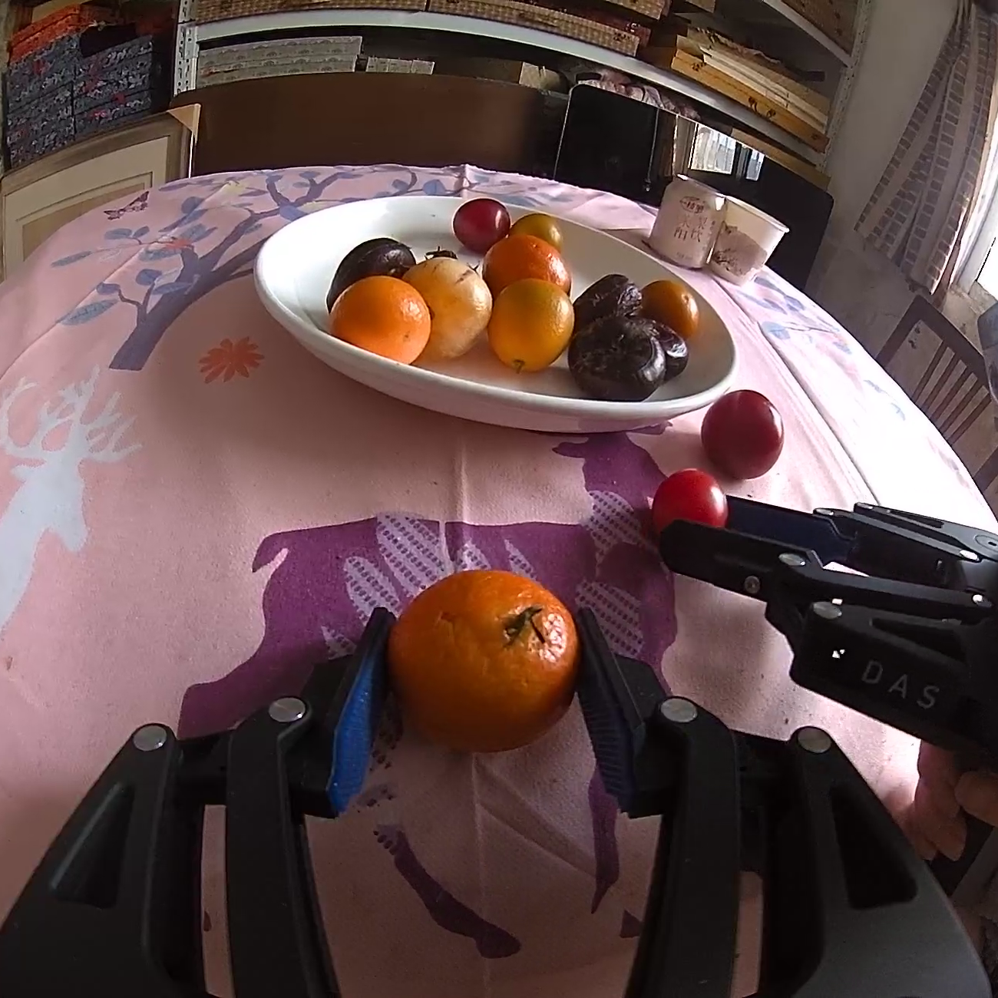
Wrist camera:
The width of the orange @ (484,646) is 0.041 meters.
